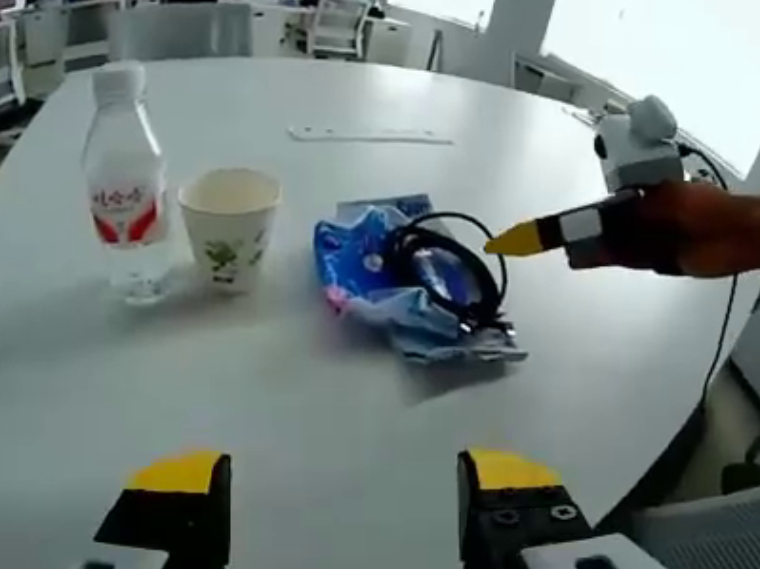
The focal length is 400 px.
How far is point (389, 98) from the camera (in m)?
0.818
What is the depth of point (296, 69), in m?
0.902
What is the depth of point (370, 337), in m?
0.297
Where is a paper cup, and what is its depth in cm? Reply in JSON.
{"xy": [229, 223], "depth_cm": 25.4}
